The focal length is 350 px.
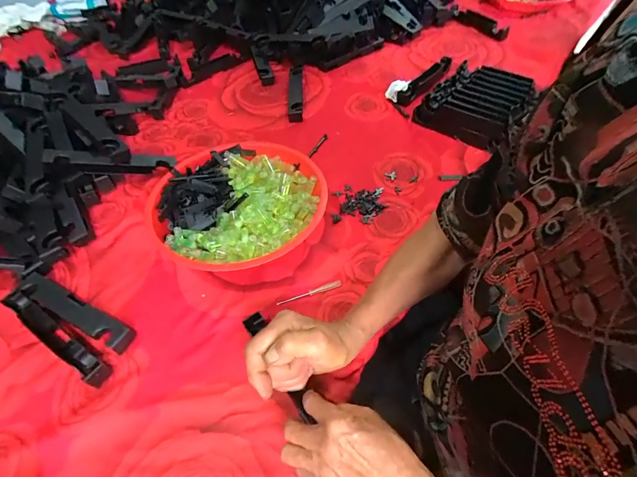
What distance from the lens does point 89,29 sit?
1177mm

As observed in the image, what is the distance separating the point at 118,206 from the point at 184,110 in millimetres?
326

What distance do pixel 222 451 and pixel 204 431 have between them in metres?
0.029

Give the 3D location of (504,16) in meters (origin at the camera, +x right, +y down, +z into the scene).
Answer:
(0.518, -0.618, 0.963)

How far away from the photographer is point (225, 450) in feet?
1.169

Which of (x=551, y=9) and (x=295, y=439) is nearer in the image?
(x=295, y=439)

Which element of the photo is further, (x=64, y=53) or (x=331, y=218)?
(x=64, y=53)

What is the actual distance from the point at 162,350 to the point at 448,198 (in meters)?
0.386

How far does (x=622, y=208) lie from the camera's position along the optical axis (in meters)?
0.183

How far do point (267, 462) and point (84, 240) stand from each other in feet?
1.411

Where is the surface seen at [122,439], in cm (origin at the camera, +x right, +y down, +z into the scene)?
(-20.8, 21.4, 36.8)

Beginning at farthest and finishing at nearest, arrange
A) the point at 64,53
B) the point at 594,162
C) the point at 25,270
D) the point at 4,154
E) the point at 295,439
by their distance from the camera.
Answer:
the point at 64,53, the point at 4,154, the point at 25,270, the point at 295,439, the point at 594,162

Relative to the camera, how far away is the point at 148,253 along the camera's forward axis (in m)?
0.522

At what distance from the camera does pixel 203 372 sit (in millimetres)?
411

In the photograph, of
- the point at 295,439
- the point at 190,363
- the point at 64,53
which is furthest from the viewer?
the point at 64,53

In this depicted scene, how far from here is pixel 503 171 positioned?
0.302 metres

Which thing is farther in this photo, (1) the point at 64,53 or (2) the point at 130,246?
(1) the point at 64,53

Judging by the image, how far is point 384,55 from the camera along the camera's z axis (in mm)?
902

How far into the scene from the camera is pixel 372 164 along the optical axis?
0.637 m

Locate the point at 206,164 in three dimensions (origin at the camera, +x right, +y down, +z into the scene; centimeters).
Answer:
(-17.8, -11.7, 55.0)

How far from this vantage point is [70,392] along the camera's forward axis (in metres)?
0.404

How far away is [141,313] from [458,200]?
426 mm

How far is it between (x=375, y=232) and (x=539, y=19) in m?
0.859
